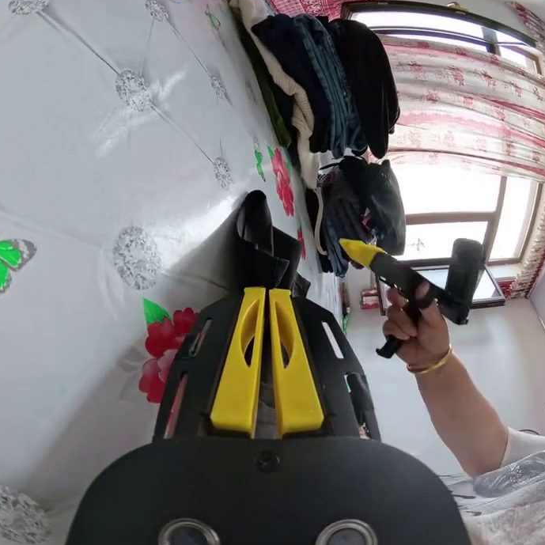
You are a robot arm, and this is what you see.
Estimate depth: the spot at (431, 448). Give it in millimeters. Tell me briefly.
1276 millimeters, roughly.
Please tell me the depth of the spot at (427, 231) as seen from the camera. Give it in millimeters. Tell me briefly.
It's roughly 2219 millimeters from the lens.
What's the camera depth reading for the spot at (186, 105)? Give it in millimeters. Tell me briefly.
Around 166 millimeters.
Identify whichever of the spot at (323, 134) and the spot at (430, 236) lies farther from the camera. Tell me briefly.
The spot at (430, 236) is deeper.
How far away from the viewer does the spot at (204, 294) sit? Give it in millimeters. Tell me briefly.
I'd estimate 177 millimeters.
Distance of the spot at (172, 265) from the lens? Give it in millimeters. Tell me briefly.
About 147 millimeters.
